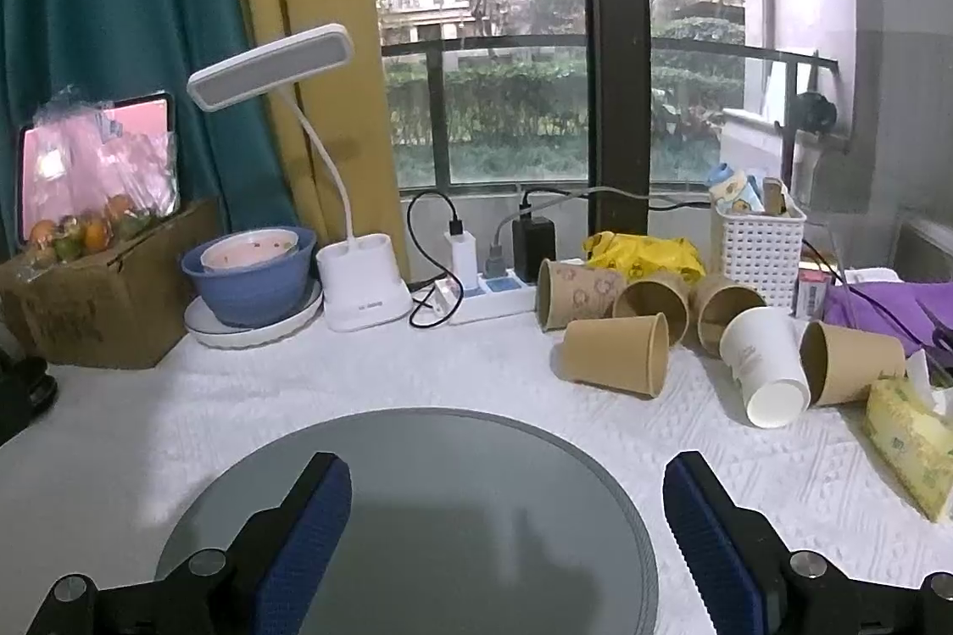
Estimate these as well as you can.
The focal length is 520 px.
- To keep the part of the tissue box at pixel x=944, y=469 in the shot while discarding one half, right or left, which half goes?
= left
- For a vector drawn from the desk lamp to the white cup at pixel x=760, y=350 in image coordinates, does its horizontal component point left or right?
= right
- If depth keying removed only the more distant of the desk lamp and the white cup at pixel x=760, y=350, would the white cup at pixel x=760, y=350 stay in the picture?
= yes
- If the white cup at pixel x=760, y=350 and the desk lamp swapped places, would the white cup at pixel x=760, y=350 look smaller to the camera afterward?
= yes
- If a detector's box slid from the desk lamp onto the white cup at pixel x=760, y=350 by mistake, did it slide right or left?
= right
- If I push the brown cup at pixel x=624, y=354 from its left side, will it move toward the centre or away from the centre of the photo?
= away from the centre
